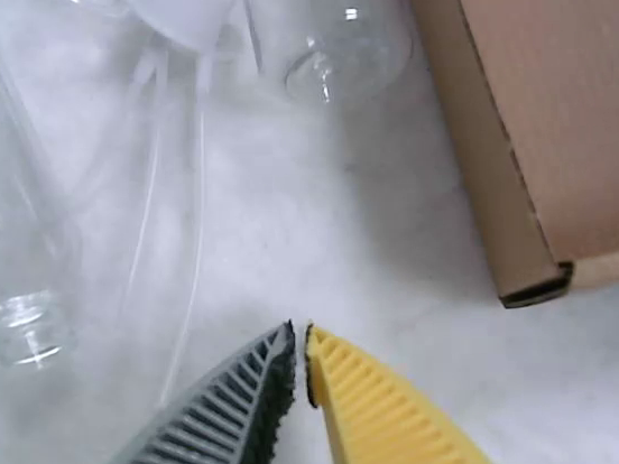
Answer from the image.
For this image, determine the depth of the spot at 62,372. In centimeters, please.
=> 15.9 centimeters.
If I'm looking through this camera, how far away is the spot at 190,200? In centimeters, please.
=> 16.3 centimeters.
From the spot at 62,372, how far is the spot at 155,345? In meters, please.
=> 0.030 meters.
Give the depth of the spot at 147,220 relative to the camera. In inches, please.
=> 6.4 inches.
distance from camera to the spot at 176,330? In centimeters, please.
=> 15.7 centimeters.
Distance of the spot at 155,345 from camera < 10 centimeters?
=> No.
